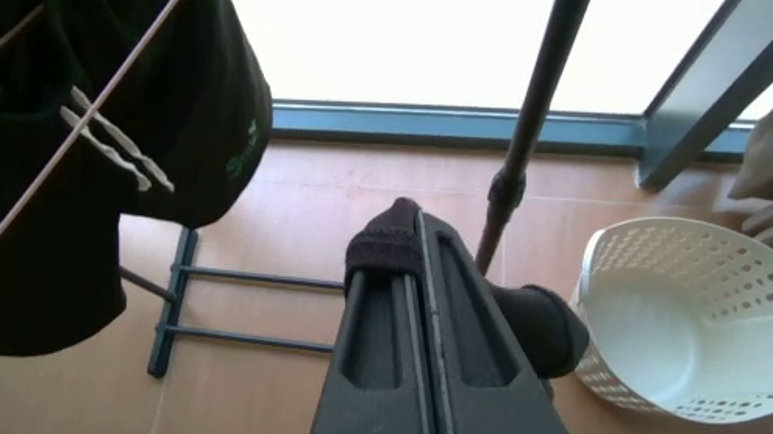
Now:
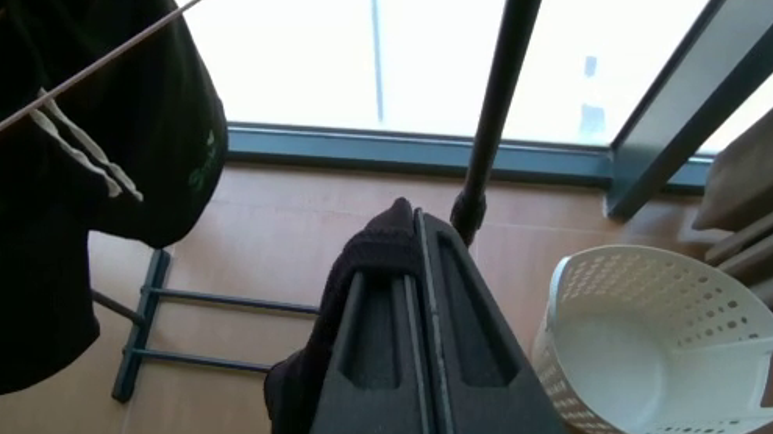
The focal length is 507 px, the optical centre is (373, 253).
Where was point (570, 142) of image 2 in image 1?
[603, 111]
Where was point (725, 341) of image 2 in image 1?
[763, 313]
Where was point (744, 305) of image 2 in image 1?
out of view
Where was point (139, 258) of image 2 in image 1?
[169, 236]
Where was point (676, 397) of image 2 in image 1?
[711, 370]
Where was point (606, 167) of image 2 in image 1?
[639, 136]
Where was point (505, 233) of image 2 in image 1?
[533, 205]
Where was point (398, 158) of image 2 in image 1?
[424, 131]
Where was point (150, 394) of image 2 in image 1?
[184, 370]
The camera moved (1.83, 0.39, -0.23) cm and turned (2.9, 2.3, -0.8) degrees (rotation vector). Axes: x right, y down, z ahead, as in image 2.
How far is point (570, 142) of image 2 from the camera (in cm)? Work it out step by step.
Same point in image 1: (603, 111)
Lens distortion: small
Corrected for the turn = (603, 111) rotated by (-2.9, -2.3, 0.8) degrees = (578, 143)
Disparity in x = 578 − 570 = 8 px, too small to triangulate
Depth ≈ 140.6 cm
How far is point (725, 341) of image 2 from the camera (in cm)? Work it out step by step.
Same point in image 1: (763, 313)
Lens distortion: small
Corrected for the turn = (763, 313) rotated by (-2.9, -2.3, 0.8) degrees = (733, 342)
Disparity in x = 733 − 725 = 8 px, too small to triangulate
Depth ≈ 102.9 cm
